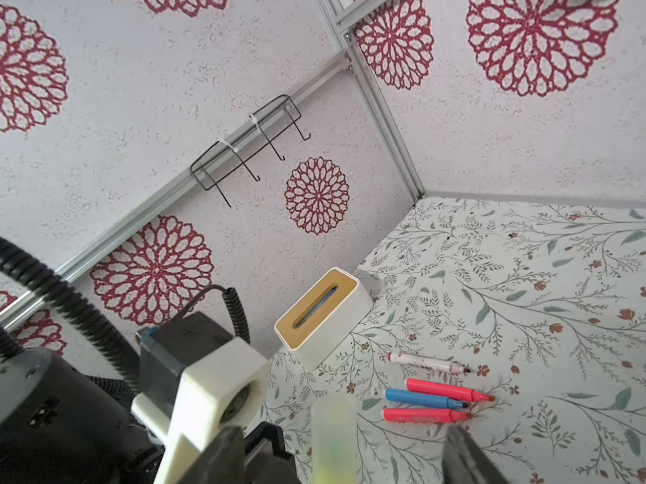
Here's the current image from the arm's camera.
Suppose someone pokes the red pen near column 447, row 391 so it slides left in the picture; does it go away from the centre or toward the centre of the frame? Toward the centre
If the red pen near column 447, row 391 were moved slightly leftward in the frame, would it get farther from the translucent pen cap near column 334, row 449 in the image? No
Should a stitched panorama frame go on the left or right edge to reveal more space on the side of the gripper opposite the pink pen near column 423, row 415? Left
